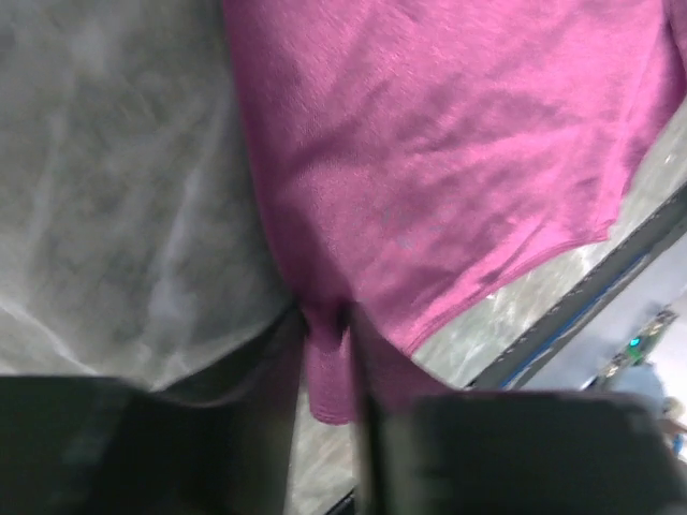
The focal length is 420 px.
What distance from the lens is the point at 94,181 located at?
0.09 metres

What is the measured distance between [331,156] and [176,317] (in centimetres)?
6.4

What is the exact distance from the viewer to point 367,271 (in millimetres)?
158

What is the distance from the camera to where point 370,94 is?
0.11 m

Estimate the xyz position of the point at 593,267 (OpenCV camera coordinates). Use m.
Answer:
(0.208, 0.006, 0.346)

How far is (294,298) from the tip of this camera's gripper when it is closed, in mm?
12

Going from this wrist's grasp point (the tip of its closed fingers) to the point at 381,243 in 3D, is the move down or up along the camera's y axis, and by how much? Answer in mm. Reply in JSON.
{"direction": "up", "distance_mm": 24}

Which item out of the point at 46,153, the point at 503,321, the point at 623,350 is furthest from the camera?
the point at 623,350

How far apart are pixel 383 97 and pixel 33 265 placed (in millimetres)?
95

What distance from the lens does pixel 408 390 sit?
7.4 cm

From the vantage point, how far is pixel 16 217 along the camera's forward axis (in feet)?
0.27

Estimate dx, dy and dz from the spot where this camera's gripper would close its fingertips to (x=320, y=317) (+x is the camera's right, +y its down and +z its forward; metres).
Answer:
(-0.002, 0.003, 0.002)

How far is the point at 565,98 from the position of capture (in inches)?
6.61

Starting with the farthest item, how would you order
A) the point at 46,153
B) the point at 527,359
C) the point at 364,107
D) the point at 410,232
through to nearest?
the point at 527,359 > the point at 410,232 > the point at 364,107 > the point at 46,153

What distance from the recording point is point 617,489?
0.095 feet

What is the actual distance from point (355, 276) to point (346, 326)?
2.0 centimetres

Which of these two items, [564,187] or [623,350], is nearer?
[564,187]

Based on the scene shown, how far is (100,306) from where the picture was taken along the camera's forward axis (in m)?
0.11

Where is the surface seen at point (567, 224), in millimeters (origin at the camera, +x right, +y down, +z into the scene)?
(129, -20, 239)

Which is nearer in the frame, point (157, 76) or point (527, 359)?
point (157, 76)

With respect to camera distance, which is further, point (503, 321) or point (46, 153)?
point (503, 321)

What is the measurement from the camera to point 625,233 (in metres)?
0.34

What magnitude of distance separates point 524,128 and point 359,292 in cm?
9.2

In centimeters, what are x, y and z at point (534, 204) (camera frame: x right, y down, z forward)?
(9.4, -2.7, 20.5)

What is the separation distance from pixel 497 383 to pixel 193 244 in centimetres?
33.4

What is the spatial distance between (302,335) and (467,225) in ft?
0.28

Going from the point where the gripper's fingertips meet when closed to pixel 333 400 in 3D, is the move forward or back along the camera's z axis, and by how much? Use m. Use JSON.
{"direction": "forward", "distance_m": 0.029}
